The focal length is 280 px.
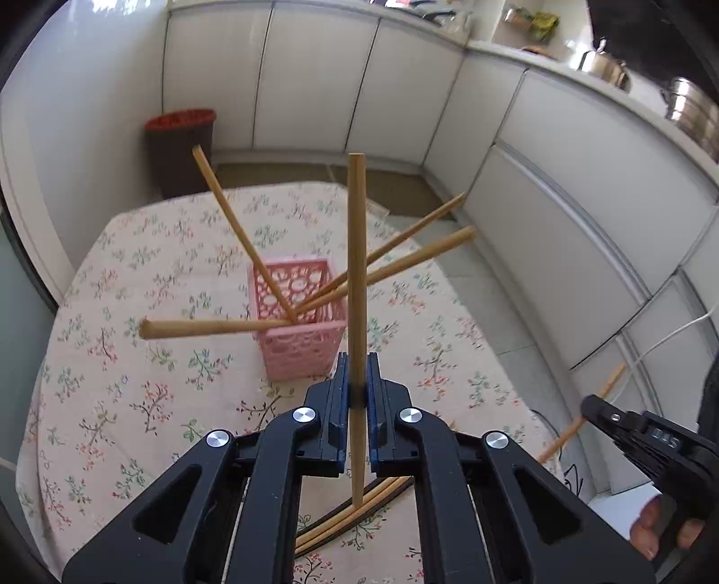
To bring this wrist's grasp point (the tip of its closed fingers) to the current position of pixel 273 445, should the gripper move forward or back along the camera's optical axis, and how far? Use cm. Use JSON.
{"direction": "back", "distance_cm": 7.2}

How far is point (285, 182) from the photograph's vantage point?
0.998m

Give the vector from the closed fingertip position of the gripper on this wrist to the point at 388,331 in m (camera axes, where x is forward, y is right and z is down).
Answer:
(0.207, 0.036, 0.011)

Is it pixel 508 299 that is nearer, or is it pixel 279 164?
pixel 508 299

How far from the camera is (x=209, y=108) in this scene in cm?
77.4

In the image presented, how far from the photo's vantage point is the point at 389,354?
316 millimetres

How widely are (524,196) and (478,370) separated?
0.668m

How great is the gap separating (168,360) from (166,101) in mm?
1067

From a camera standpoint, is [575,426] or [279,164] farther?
[279,164]

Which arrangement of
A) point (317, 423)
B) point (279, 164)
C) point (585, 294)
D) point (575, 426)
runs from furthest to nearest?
point (279, 164), point (585, 294), point (575, 426), point (317, 423)

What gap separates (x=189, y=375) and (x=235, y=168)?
1038 mm

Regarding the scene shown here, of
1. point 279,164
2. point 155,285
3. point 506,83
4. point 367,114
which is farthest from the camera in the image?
point 279,164

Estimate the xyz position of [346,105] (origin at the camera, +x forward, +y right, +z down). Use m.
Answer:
(0.935, -0.054, -0.761)

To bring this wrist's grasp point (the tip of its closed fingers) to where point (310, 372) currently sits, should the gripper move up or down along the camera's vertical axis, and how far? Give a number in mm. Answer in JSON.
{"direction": "down", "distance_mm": 43}

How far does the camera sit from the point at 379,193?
1098 mm

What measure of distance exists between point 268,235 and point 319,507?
357mm

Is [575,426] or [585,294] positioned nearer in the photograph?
[575,426]

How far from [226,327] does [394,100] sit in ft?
3.883

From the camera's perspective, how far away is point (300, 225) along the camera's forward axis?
42.5cm

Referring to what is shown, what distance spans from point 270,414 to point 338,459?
0.688ft

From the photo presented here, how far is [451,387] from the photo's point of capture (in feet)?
0.997

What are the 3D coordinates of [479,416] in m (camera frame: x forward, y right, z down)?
(0.284, 0.142, 0.145)

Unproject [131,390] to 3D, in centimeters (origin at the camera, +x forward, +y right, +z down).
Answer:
(20.3, -23.8, 10.1)

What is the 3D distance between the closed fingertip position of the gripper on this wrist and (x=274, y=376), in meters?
0.152

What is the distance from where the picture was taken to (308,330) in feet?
0.645

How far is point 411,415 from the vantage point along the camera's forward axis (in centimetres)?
7.4

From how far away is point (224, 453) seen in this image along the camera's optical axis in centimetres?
5.4
